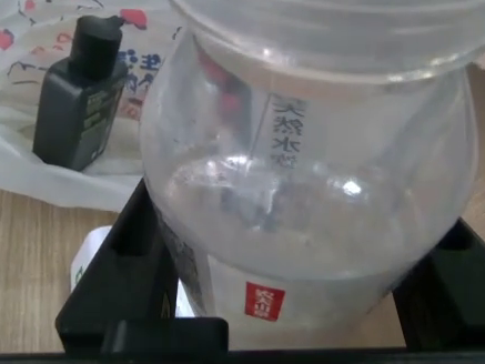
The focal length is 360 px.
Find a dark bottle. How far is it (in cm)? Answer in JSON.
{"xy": [84, 79], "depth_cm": 27.7}
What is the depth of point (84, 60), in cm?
27.2
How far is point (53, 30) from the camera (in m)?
0.353
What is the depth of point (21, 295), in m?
0.247
